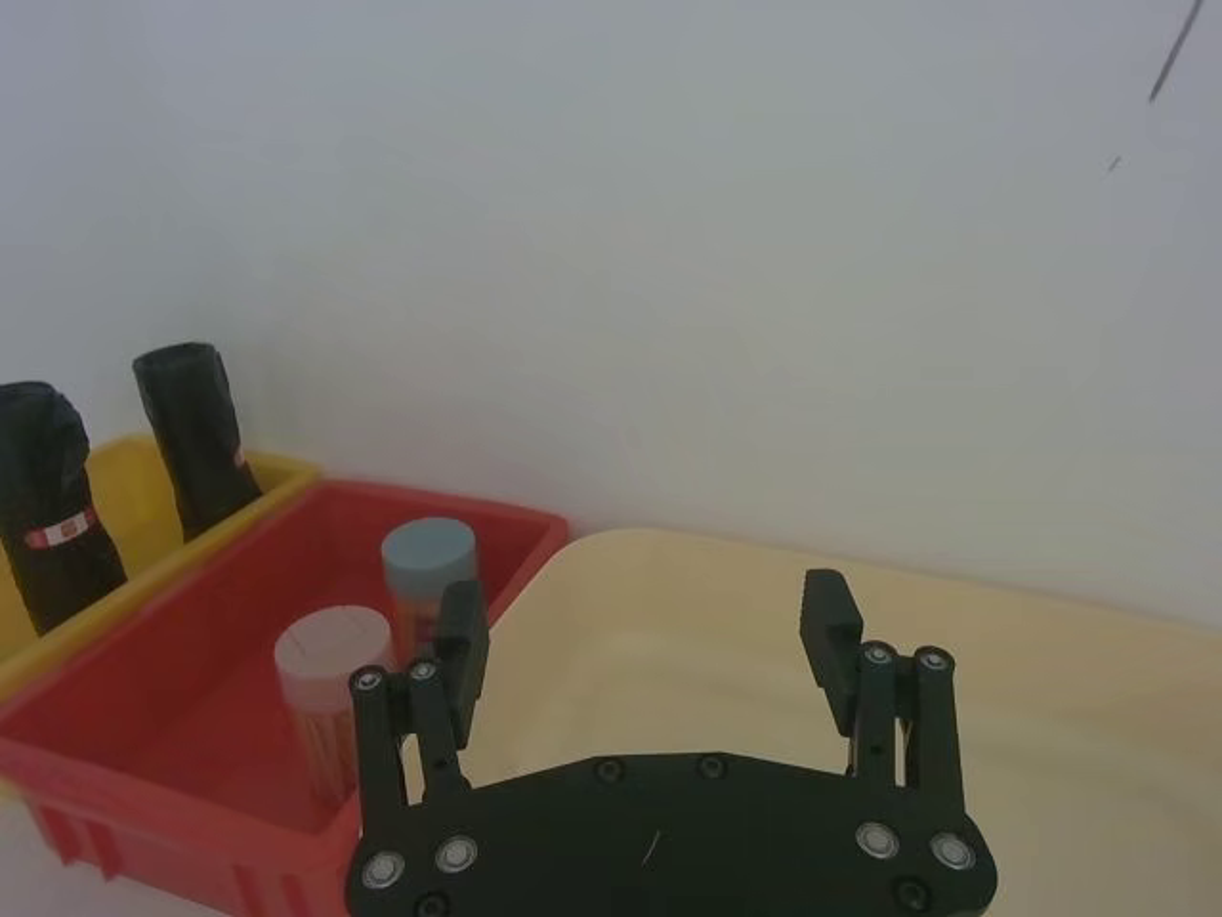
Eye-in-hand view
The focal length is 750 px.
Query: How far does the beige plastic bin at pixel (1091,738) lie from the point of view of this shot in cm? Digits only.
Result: 37.3
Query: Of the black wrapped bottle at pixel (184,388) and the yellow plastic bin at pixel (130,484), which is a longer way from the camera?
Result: yellow plastic bin
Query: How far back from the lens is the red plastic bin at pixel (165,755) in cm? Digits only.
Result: 37.2
